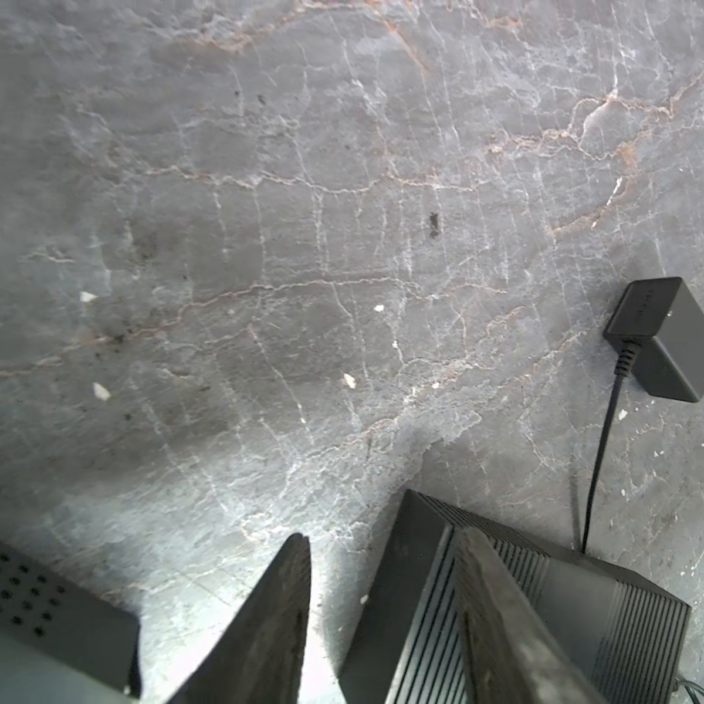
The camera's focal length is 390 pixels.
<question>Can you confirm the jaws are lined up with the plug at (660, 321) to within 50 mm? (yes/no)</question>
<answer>No.</answer>
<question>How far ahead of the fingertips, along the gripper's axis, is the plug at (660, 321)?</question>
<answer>Only counting the approach direction, the plug at (660, 321) is forward of the fingertip plane by 10.0 cm.</answer>
